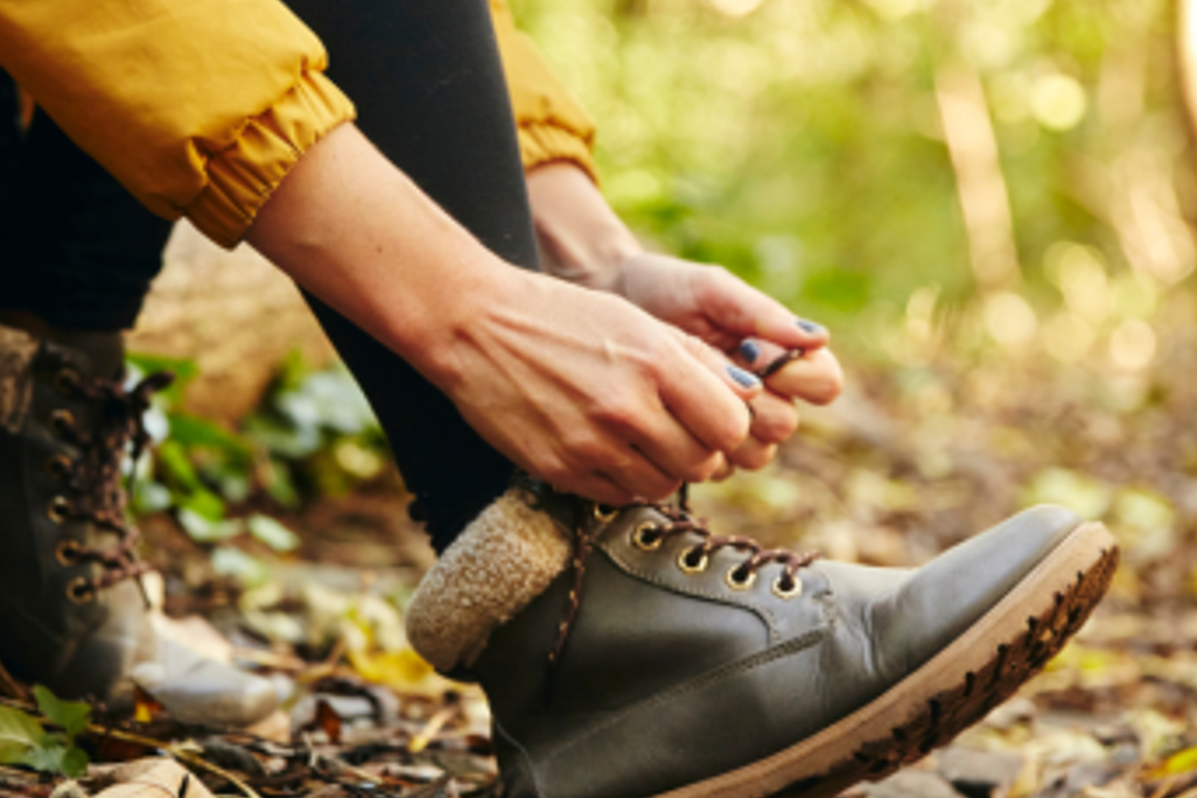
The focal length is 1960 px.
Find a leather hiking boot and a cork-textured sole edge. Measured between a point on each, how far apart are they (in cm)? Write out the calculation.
Leather hiking boot: at (726, 663), depth ≈ 87.3 cm
Cork-textured sole edge: at (873, 726), depth ≈ 84.3 cm
Difference across the image ≈ 6.5 cm
Depth difference = 87.3 - 84.3 = 3.0 cm
Total distance = sqrt(difference across the image^2 + depth difference^2) = sqrt(6.5^2 + 3.0^2) = 7.2 cm
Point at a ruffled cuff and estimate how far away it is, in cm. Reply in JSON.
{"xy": [264, 159], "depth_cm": 75.4}
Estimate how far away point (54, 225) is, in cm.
98.5
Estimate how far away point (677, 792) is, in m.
0.86
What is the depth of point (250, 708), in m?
1.02
